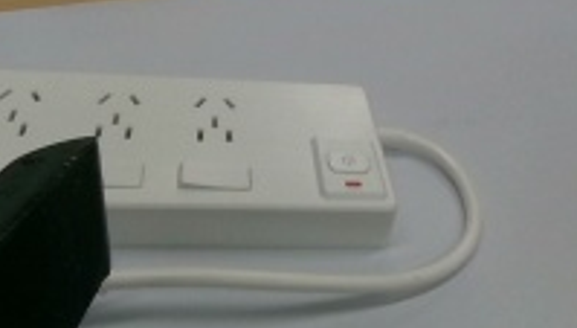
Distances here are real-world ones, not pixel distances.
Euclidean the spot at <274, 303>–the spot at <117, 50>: 0.19m.
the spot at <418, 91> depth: 0.37m.
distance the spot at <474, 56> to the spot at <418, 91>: 0.06m.
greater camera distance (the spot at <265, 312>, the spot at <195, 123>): The spot at <195, 123>.
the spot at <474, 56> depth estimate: 0.41m.
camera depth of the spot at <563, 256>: 0.29m.
